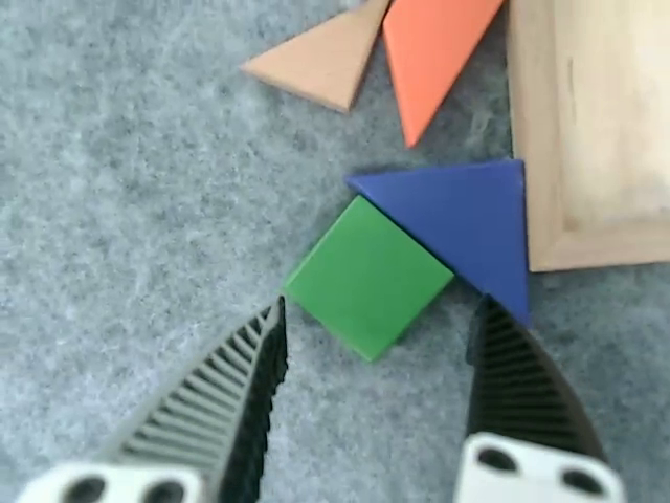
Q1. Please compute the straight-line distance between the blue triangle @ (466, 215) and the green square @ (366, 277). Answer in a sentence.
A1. That's roughly 33 millimeters.

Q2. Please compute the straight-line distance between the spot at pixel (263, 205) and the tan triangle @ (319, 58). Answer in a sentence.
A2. That's roughly 46 millimeters.

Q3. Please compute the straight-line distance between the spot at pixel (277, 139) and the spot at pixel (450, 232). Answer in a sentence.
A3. That's roughly 59 millimeters.

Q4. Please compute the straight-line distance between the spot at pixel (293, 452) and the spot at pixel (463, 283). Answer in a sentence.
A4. That's roughly 76 millimeters.

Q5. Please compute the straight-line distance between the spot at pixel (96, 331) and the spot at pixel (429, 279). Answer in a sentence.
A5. That's roughly 108 millimeters.

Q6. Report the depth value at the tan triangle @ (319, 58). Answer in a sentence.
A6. It's roughly 133 millimeters from the lens.

